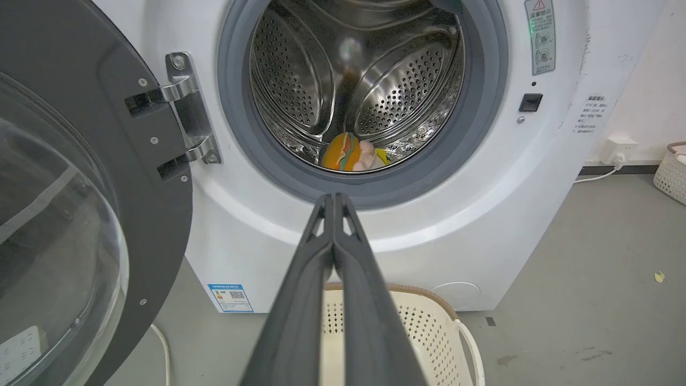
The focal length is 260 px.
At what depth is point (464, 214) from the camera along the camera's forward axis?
0.405m

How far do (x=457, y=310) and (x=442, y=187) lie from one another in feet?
1.097

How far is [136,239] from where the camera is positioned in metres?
0.278

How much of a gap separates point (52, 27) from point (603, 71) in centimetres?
51.2

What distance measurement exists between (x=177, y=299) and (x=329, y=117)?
60.4 centimetres

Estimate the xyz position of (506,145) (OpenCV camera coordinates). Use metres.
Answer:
(0.224, -0.056, 0.344)

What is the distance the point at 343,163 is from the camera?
1.691ft

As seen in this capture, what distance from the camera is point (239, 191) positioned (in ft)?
1.304

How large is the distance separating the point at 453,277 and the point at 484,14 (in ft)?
1.376

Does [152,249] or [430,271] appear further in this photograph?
[430,271]

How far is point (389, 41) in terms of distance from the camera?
60.7 cm

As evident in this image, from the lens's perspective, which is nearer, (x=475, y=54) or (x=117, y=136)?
(x=117, y=136)

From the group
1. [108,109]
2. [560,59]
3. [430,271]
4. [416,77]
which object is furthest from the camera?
[416,77]

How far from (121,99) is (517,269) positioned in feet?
2.050

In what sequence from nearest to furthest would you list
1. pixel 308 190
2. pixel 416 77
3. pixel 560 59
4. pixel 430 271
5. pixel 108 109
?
1. pixel 108 109
2. pixel 560 59
3. pixel 308 190
4. pixel 430 271
5. pixel 416 77

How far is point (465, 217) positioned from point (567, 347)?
1.372ft

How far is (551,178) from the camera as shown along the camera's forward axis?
1.146 feet

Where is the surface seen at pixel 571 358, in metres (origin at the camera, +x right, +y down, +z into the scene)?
(0.473, 0.349, 0.501)

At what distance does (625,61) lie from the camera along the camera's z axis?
25.9 centimetres

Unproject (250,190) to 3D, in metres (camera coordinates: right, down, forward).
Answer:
(-0.136, 0.006, 0.398)

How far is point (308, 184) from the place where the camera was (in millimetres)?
402

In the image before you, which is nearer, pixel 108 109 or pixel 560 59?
pixel 108 109

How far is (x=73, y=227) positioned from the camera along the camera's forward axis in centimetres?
22.5
